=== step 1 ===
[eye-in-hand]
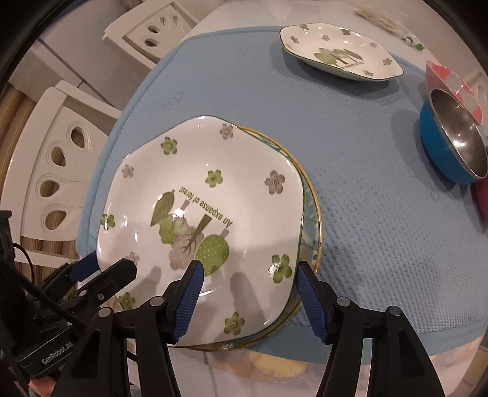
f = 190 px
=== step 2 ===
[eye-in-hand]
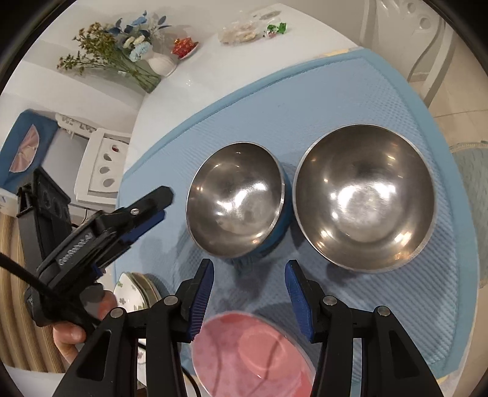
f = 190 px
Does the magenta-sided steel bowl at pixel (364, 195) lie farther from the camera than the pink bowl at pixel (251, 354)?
No

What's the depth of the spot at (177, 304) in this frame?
7.4 cm, roughly.

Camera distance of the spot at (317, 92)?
22.2 cm or so.

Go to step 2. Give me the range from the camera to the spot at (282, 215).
Roughly 15.8 cm.

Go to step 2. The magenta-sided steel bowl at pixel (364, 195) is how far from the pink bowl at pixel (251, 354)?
It comes to 23.4 cm.

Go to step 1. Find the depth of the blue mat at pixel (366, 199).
The camera is 15.0 cm from the blue mat at pixel (366, 199).

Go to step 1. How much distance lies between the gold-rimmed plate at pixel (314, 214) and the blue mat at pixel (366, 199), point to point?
Best guess: 6.8 cm.

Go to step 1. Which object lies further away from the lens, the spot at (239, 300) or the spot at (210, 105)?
I'd go with the spot at (210, 105).

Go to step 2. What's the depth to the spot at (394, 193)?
Looks like 12.5 cm.

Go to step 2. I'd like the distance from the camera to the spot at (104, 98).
About 53.8 cm.

